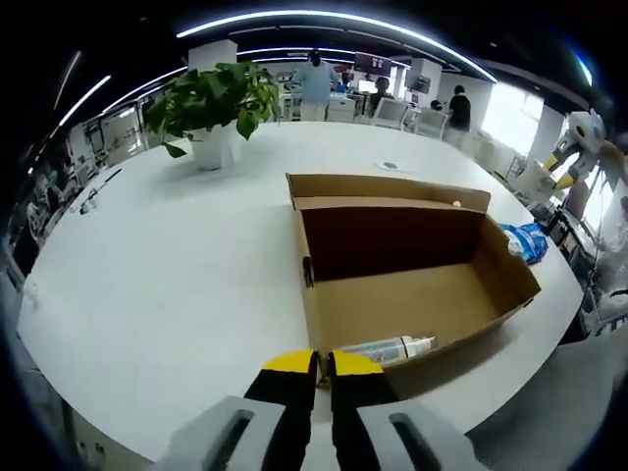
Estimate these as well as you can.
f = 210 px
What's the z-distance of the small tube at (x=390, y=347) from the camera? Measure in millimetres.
171 mm
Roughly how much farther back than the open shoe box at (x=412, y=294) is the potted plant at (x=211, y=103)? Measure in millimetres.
49 mm
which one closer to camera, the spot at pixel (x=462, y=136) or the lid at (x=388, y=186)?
The lid at (x=388, y=186)
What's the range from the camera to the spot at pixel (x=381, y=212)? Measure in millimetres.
221 mm
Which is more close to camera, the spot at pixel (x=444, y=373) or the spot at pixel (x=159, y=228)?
The spot at pixel (x=444, y=373)
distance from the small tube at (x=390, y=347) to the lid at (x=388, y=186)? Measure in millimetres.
296 mm
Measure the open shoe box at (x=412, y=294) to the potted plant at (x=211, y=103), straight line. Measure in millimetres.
511 mm
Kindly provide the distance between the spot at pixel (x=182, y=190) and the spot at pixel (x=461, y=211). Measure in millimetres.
565 mm
